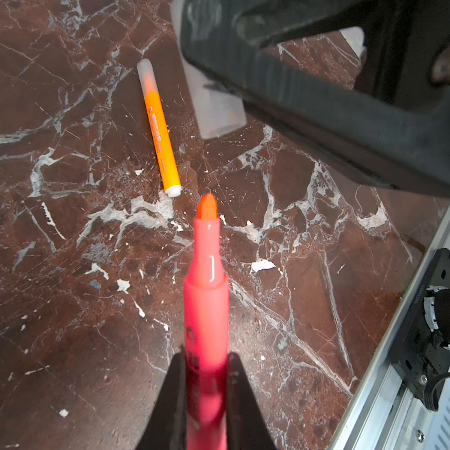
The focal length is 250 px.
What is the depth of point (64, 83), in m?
0.228
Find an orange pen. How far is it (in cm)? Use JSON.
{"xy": [155, 113], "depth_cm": 24.0}
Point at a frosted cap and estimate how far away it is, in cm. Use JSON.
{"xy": [145, 71], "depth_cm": 25.0}
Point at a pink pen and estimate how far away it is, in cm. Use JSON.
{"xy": [205, 282], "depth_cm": 7.6}
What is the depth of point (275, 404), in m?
0.220
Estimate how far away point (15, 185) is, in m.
0.191
